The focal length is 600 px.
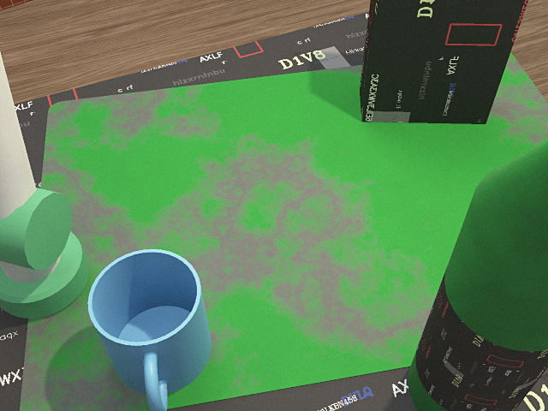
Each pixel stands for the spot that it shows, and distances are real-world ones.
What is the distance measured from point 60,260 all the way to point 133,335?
99 millimetres

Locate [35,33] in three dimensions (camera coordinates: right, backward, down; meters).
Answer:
(-0.978, -2.474, -0.704)

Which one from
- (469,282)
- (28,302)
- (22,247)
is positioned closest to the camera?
(469,282)

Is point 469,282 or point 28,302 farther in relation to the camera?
point 28,302

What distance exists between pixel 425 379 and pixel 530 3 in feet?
8.296

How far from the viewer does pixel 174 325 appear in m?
0.555

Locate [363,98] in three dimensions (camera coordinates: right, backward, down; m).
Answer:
(0.107, -0.723, -0.129)

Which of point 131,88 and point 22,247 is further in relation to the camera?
point 131,88

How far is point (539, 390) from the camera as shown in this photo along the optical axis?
0.516 metres

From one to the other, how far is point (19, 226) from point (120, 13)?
2286 millimetres

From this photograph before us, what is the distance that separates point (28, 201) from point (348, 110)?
0.407 metres

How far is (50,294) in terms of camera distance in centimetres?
54.6

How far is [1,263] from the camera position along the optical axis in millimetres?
533

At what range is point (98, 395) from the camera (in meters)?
0.517

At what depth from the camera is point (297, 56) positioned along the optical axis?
824 millimetres

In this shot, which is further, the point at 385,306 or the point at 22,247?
the point at 385,306

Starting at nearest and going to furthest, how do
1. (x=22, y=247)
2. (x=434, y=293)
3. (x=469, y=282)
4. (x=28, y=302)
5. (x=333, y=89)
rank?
(x=469, y=282), (x=22, y=247), (x=28, y=302), (x=434, y=293), (x=333, y=89)

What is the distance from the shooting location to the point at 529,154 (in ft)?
1.051

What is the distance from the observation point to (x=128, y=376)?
49.8cm

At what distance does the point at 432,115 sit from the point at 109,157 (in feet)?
1.268

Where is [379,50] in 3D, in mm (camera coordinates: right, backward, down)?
(115, -656, -169)

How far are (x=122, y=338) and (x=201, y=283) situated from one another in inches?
3.57

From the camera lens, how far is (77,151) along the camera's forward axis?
709 mm
